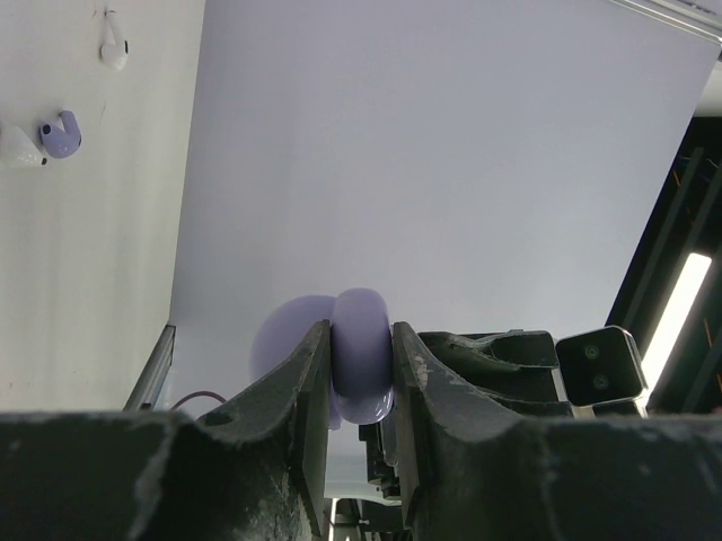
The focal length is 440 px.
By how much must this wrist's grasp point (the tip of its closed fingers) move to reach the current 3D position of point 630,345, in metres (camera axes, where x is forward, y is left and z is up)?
(0.106, -0.156, -0.025)

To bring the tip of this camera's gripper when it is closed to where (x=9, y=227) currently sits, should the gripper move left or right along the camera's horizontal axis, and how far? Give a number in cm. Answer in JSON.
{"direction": "left", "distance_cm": 15.6}

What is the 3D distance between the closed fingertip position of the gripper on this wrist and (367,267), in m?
0.675

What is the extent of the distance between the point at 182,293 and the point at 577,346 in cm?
67.2

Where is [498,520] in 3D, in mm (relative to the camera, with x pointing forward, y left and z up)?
(48, -14, -28)

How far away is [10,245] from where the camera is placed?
19.5cm

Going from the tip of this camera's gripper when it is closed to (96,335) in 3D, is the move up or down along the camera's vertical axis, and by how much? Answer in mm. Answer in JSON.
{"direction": "down", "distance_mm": 33}

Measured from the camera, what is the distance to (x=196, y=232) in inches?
29.03

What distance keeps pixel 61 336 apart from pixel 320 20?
60.3 centimetres

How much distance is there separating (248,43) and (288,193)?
9.29 inches

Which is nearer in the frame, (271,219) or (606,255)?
(271,219)

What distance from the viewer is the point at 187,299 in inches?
30.28

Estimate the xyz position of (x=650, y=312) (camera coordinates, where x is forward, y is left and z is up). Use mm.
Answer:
(2216, -1435, -220)

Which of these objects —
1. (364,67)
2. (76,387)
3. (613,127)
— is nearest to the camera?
(76,387)

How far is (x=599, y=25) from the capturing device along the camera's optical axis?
77.4cm

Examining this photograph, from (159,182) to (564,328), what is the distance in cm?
85.6

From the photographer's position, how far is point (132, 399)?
1.700ft

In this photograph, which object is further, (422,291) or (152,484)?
(422,291)

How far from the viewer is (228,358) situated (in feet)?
2.695

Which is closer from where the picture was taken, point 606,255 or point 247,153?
point 247,153

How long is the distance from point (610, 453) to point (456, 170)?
80.6 cm

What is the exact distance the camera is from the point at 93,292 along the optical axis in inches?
12.53

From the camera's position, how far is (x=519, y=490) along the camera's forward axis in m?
0.042

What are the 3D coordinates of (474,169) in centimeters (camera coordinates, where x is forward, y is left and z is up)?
(80.9, -19.5, 18.4)

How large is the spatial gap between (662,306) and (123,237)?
7.605 ft

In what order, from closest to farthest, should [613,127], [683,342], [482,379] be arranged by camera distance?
1. [482,379]
2. [613,127]
3. [683,342]

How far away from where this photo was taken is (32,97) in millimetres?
193
